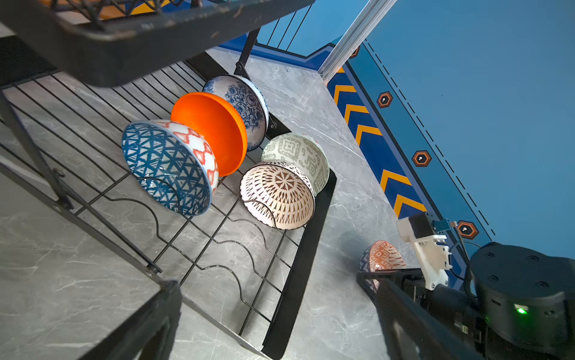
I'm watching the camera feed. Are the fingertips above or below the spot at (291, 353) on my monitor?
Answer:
above
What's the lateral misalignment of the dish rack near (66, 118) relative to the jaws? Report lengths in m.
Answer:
left 0.27 m
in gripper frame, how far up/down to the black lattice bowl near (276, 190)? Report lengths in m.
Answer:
down 0.08 m
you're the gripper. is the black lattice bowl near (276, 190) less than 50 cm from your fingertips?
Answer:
yep
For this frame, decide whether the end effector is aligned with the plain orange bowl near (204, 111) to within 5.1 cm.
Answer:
nope
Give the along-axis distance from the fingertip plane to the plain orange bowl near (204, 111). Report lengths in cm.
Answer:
22 cm
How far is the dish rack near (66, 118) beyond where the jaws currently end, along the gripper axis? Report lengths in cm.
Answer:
20 cm
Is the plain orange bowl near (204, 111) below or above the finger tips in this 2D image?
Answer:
above
